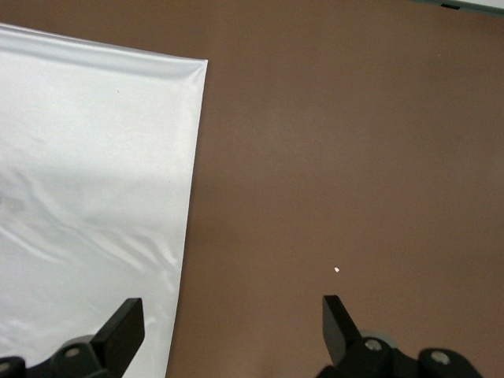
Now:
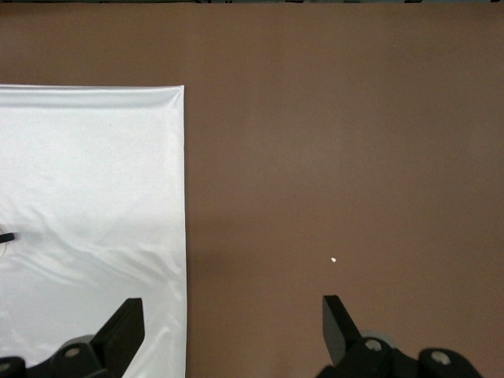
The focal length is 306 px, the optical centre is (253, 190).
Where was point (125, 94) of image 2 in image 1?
[140, 59]
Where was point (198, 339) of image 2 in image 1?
[184, 333]
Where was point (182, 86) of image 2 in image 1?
[205, 61]
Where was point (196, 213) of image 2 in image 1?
[201, 202]
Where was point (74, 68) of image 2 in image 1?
[83, 17]
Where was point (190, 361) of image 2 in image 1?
[174, 354]
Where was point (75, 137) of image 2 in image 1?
[75, 98]
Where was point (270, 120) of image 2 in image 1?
[295, 115]
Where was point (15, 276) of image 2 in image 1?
out of view
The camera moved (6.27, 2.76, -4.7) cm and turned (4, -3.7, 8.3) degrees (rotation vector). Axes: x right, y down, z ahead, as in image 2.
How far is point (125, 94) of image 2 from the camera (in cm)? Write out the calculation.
Same point in image 1: (140, 59)
Lens distortion: small
Corrected for the turn = (140, 59) rotated by (-4, 3.7, -8.3) degrees = (149, 101)
Shift in x = 149 − 125 = 24 px
Pixels from centre = 149 − 253 = -104 px
Depth = (focal length × move right − pixels from centre × move ahead) ÷ shift = (306 × 6.27 − (-104) × (-4.7)) ÷ 24 = (1918.62 − 488.8) ÷ 24 = 1429.82 ÷ 24 = 59.6 cm
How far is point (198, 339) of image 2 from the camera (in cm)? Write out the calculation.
Same point in image 1: (184, 333)
Lens distortion: small
Corrected for the turn = (184, 333) rotated by (-4, 3.7, -8.3) degrees = (226, 366)
Shift in x = 226 − 198 = 28 px
Pixels from centre = 226 − 253 = -27 px
Depth = (focal length × move right − pixels from centre × move ahead) ÷ shift = (306 × 6.27 − (-27) × (-4.7)) ÷ 28 = (1918.62 − 126.9) ÷ 28 = 1791.72 ÷ 28 = 64.0 cm
